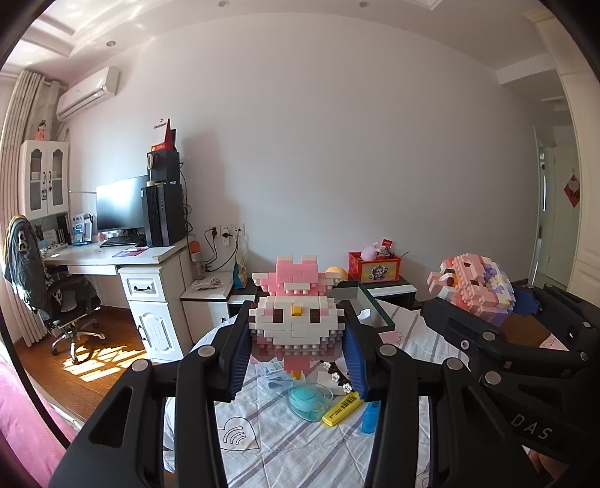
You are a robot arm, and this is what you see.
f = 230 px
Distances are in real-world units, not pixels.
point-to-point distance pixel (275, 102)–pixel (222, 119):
0.4 m
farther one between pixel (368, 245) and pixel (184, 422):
Pixel (368, 245)
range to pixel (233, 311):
1.3 m
